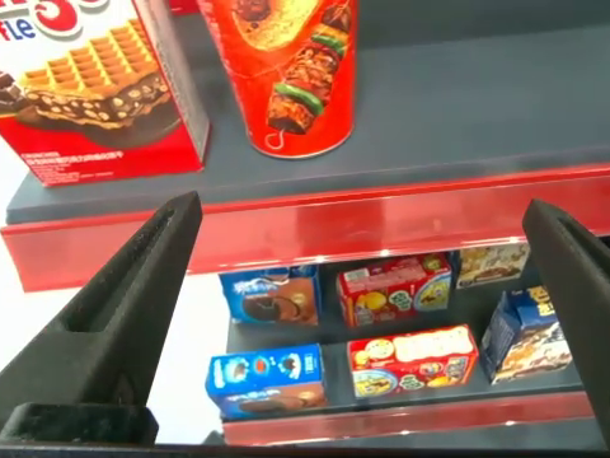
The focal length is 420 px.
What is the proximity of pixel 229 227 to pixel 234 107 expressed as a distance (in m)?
0.095

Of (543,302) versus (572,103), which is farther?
(543,302)

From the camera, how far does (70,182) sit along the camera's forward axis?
0.244m

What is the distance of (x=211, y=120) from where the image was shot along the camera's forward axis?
269 millimetres

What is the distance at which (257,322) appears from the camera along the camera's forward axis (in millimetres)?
613

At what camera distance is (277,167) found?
0.761ft

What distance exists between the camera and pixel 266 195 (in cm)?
22.8

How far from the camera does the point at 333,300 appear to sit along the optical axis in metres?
0.619

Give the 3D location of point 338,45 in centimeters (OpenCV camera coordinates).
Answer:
(1.6, -8.6, 19.5)

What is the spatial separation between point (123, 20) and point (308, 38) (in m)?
0.078

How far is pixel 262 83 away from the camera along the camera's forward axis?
205mm

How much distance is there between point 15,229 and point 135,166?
0.072 m

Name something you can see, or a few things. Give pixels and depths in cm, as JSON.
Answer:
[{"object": "red strip", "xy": [369, 223], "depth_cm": 22.0}]

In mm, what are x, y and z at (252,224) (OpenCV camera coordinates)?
(-28, -2, 223)

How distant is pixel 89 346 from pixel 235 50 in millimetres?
159

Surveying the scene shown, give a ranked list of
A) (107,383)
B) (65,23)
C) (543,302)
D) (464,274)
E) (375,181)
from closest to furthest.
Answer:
(107,383) → (65,23) → (375,181) → (543,302) → (464,274)

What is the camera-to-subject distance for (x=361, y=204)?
21.4cm
